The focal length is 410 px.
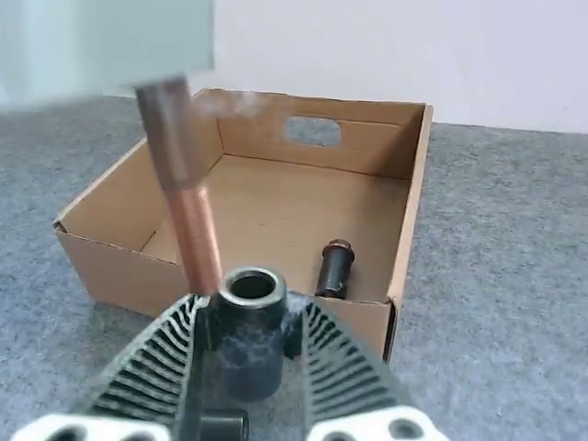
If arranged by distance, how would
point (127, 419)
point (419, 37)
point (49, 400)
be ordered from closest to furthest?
1. point (127, 419)
2. point (49, 400)
3. point (419, 37)

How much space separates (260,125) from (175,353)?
0.973 feet

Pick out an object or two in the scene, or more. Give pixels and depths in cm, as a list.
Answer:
- black sleeve (251, 335): 10.4 cm
- box (120, 265): 23.4 cm

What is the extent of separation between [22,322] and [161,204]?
120 mm

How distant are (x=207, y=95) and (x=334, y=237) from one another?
0.555 feet

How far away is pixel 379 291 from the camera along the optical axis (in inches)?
10.38

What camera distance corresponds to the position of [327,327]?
104 mm

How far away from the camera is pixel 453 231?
303 millimetres

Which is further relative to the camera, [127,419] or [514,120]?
[514,120]

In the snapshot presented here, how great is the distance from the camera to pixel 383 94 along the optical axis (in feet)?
1.364

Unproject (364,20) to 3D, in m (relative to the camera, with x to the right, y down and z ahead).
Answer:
(0.058, -0.181, 0.376)

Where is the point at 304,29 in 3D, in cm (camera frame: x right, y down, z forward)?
(0.4, -18.4, 39.9)

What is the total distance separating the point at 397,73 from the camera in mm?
397

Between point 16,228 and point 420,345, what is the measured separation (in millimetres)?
322

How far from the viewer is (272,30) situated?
1.345 ft

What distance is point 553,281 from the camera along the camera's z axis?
26.1 centimetres

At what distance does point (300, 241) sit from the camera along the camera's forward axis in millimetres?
304

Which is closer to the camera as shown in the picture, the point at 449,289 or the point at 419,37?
the point at 449,289
